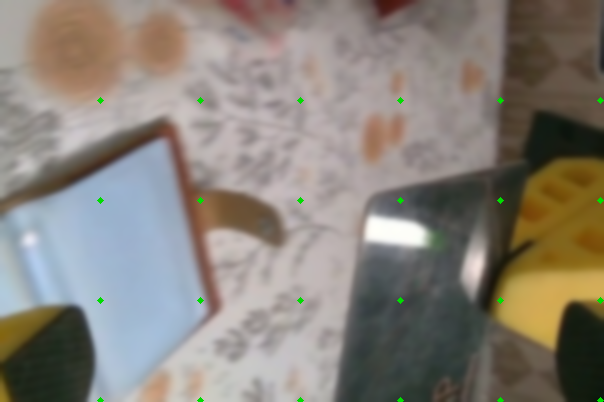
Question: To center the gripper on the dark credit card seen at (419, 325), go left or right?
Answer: Right

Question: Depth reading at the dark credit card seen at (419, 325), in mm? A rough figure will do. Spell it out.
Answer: One hundred thirty-four millimetres

